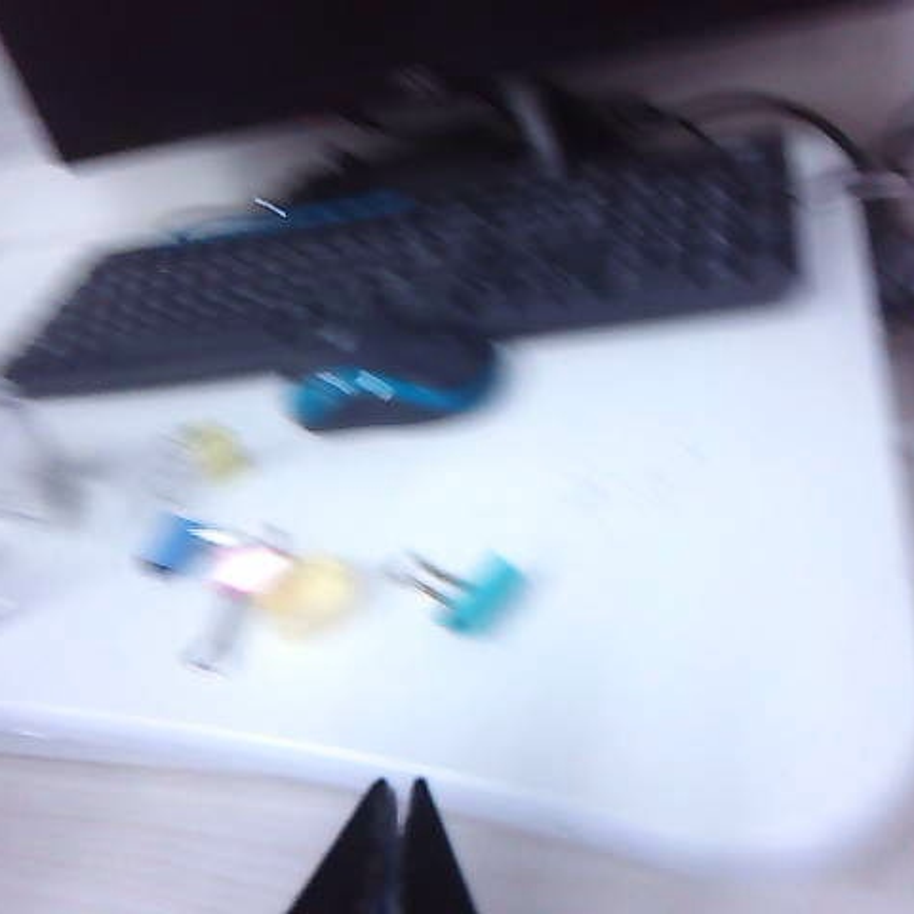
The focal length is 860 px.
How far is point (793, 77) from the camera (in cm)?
52.0
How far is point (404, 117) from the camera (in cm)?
57.4
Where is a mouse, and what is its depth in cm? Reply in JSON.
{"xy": [389, 372], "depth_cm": 35.6}
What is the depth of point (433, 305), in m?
0.413
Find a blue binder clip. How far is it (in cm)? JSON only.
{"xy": [473, 600], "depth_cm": 26.7}
